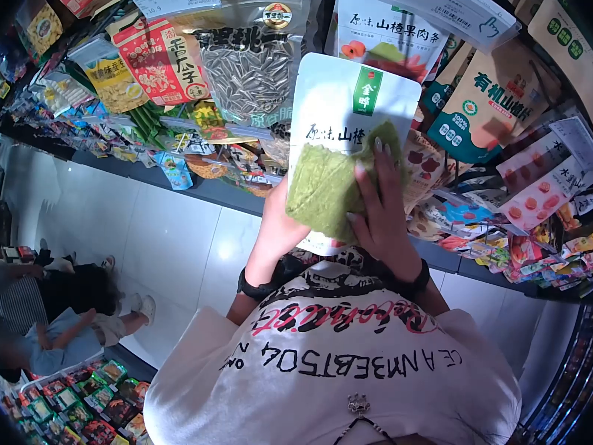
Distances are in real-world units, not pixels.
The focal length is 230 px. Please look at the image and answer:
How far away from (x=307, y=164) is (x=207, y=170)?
29.46 inches

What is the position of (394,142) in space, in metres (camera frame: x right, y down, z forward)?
(0.113, -0.092, 0.234)

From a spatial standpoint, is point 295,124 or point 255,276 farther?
point 255,276

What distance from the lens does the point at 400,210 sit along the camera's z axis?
0.885 feet

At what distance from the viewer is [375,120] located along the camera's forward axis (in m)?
0.223

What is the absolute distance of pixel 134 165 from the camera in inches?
51.11

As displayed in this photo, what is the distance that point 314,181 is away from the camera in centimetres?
23.1

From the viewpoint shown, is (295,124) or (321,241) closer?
(295,124)

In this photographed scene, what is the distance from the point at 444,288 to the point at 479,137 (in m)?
1.462

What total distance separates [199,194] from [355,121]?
4.054ft

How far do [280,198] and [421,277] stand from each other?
24.1cm

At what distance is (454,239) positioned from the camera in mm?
761

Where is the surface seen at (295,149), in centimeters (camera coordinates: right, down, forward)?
(-0.1, -7.3, 21.9)

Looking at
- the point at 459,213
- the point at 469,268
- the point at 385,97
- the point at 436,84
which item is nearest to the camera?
the point at 385,97

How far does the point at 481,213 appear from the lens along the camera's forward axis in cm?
48.5

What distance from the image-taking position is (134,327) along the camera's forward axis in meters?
1.166

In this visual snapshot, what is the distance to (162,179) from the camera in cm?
122.7

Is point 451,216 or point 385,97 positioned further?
point 451,216

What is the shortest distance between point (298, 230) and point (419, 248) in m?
1.044

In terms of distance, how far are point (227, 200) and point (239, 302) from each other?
105.0 cm

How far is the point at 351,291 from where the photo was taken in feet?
0.913

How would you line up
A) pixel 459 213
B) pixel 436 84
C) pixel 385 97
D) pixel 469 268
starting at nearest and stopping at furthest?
pixel 385 97 < pixel 436 84 < pixel 459 213 < pixel 469 268

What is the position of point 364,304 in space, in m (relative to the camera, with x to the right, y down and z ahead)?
(0.081, 0.097, 0.251)
